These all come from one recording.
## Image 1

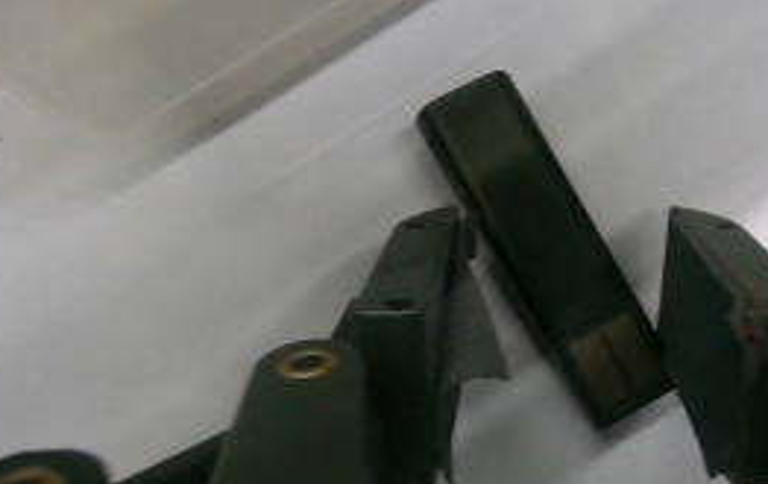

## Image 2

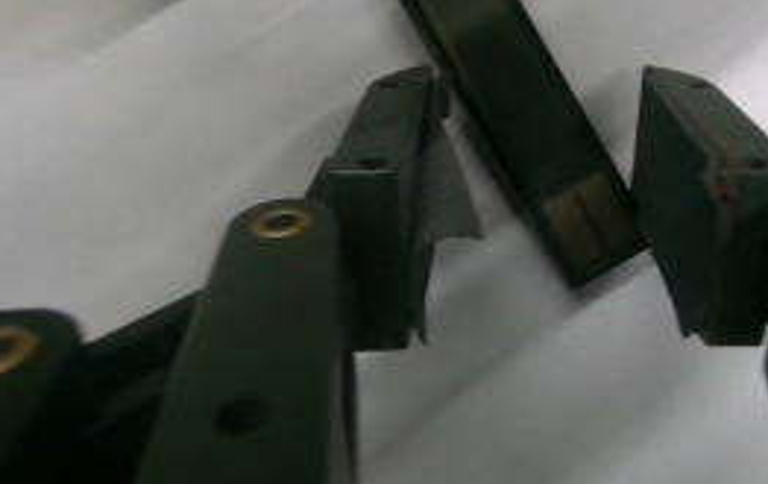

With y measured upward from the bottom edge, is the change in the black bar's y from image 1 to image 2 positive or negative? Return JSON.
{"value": "positive"}
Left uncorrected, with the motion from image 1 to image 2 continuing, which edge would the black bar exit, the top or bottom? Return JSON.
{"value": "top"}
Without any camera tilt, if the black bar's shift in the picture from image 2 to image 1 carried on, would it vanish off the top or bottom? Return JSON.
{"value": "bottom"}
